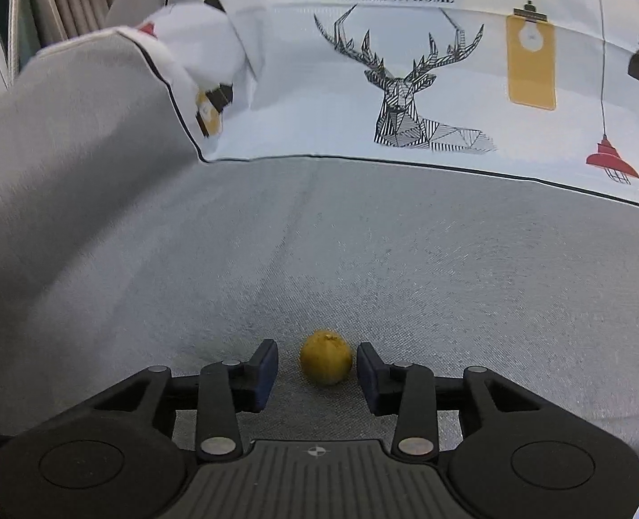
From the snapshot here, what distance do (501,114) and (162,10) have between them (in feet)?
1.419

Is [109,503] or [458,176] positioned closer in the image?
[109,503]

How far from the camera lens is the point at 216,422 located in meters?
0.064

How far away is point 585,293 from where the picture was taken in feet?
0.561

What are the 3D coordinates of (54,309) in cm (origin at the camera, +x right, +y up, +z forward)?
(-21.6, -3.9, 20.9)

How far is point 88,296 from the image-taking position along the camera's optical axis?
0.225 m

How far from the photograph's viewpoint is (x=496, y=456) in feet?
0.159

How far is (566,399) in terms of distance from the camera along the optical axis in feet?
0.435

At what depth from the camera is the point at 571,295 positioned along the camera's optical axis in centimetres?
17.3

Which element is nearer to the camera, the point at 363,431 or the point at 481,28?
the point at 363,431

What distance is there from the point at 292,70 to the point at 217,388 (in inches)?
14.66

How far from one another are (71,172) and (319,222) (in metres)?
0.192

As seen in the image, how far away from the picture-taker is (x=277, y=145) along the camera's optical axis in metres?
0.333

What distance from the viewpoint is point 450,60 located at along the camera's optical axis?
30.9 centimetres

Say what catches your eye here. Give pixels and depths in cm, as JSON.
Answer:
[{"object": "printed deer pillow", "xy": [411, 82], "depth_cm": 33.1}, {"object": "yellow fruit", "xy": [326, 357], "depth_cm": 15.4}]

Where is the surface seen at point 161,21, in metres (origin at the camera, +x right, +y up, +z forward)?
(-0.167, 0.256, 0.262)

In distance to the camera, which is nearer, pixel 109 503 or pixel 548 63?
pixel 109 503

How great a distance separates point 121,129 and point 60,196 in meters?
0.075
